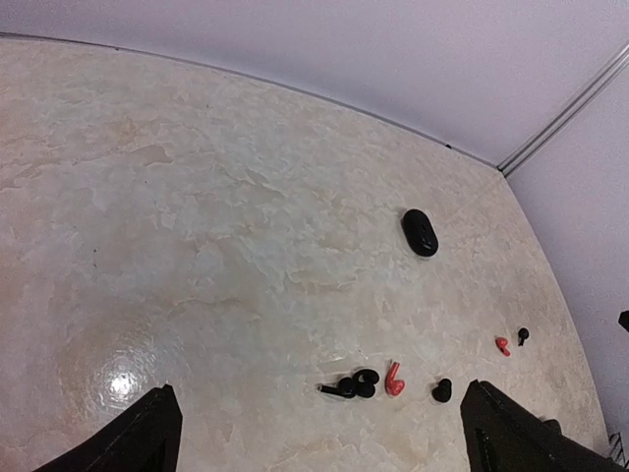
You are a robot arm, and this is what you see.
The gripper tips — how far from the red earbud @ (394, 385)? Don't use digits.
Twenty-two centimetres
